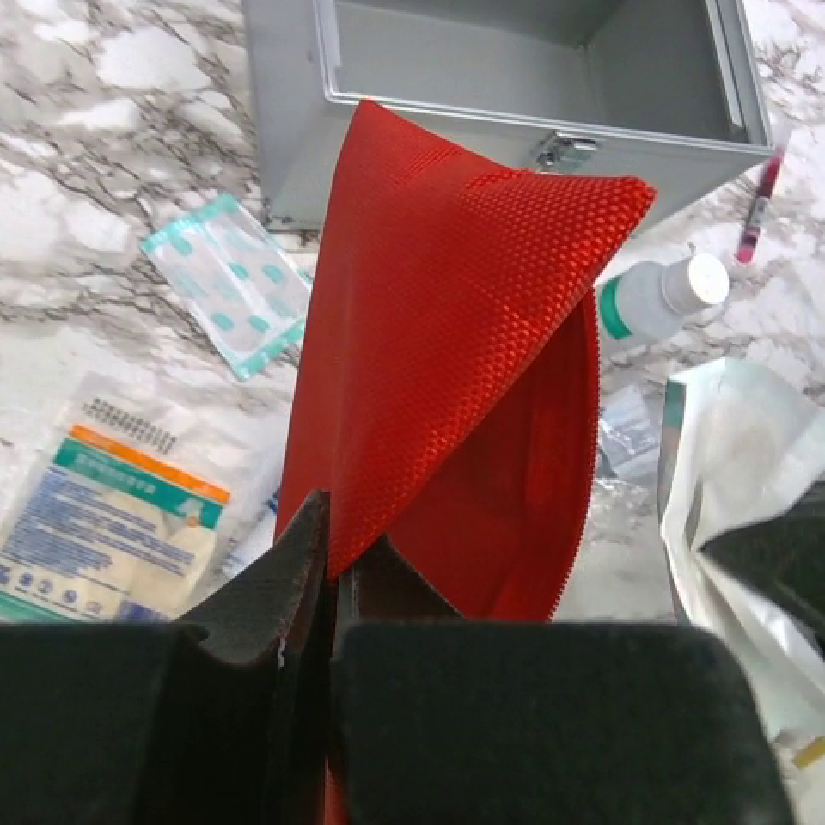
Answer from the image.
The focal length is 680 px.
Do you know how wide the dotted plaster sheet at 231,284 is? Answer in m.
~0.062 m
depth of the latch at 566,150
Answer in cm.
~31.2 cm
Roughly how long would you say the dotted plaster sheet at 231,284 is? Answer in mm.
~87 mm
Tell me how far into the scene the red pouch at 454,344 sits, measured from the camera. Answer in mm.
~96 mm
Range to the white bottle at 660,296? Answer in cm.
~36.1 cm
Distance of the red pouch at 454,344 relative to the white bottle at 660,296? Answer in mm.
~306 mm
